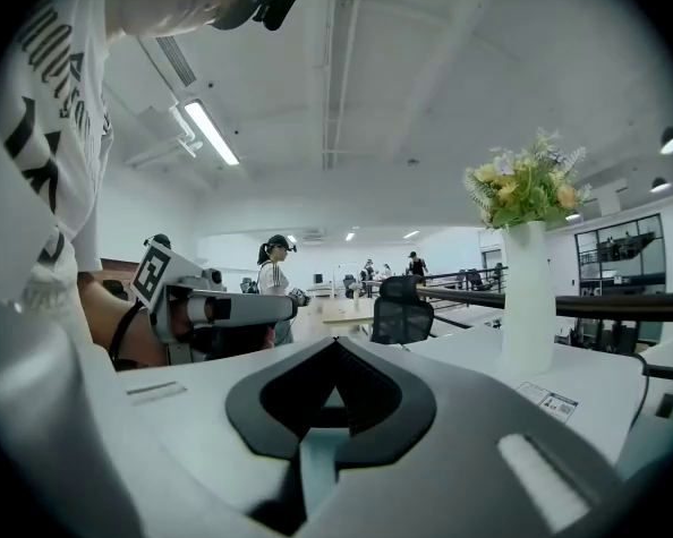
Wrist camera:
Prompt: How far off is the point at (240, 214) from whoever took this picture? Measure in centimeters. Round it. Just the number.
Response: 312

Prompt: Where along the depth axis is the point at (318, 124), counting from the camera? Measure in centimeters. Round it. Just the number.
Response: 203

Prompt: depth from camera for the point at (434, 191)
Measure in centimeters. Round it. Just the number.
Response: 317

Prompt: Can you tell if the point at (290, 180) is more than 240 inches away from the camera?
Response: No

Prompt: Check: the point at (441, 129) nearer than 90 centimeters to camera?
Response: No

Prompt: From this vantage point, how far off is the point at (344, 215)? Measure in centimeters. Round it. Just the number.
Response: 327

